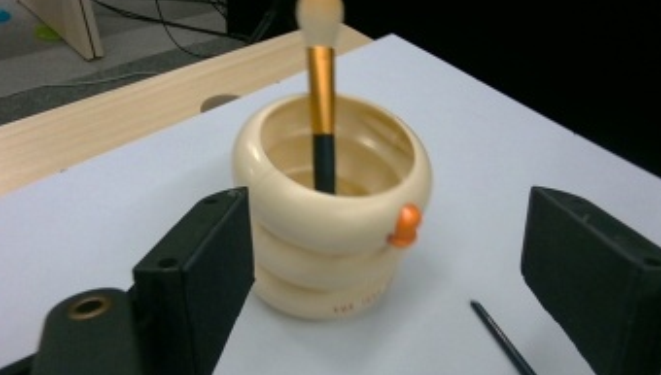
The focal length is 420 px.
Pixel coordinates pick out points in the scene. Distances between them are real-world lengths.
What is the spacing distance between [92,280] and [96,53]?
5.157ft

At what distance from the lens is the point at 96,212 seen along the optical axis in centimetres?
28.3

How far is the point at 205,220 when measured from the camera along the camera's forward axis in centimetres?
8.4

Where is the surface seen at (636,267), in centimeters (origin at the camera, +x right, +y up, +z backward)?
(4.9, -1.3, -6.5)

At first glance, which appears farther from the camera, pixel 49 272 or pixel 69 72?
pixel 69 72

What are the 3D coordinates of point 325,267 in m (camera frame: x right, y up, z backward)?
(-0.002, -0.039, -0.205)

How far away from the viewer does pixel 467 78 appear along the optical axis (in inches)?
18.60

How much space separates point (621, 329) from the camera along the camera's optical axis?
6.8 cm

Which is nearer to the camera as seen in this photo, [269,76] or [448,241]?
[448,241]

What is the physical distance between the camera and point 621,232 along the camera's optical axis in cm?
7.4

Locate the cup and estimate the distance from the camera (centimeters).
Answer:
(333,214), 18.2 centimeters

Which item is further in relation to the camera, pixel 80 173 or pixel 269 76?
pixel 269 76

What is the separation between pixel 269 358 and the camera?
0.762ft

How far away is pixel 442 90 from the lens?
449 millimetres

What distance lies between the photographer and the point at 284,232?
0.20 metres

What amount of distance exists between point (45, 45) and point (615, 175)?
184.4 cm

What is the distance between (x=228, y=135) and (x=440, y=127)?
0.20 metres

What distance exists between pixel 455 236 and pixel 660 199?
217 millimetres
